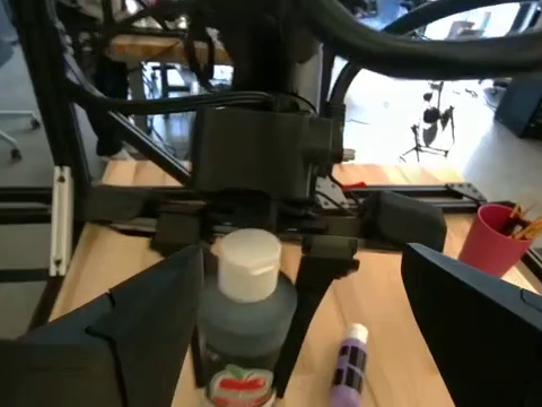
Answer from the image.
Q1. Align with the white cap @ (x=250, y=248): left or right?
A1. left

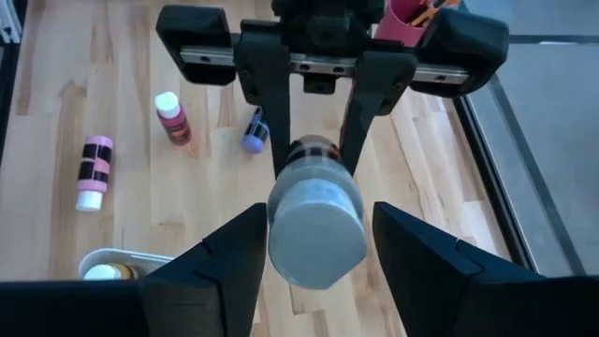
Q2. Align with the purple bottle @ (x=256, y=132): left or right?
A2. left

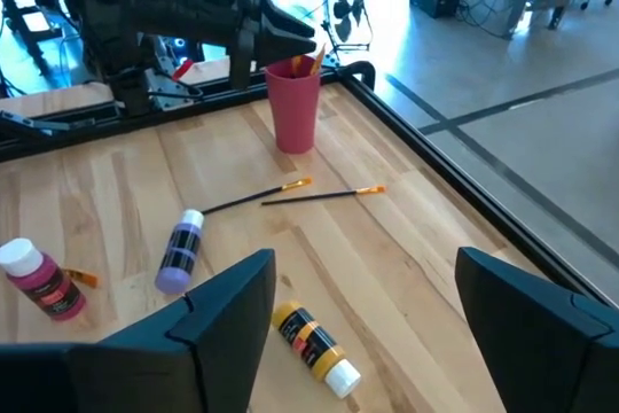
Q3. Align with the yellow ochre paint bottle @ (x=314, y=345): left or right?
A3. left

